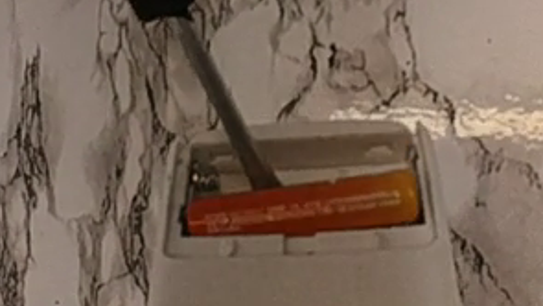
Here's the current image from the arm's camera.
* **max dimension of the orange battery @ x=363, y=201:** 42 millimeters
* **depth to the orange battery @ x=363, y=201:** 110 millimeters
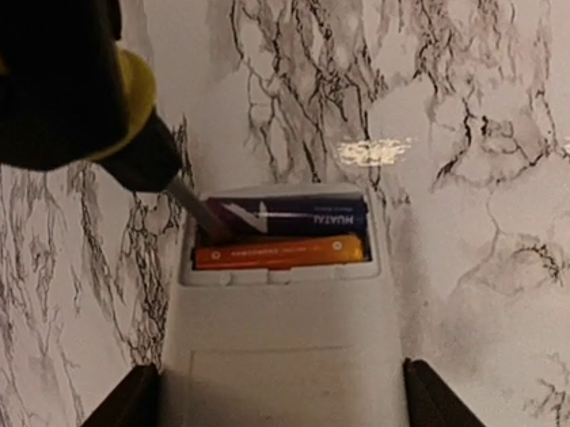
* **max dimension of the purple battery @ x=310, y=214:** 38 millimeters
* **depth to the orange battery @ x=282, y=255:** 109 millimeters
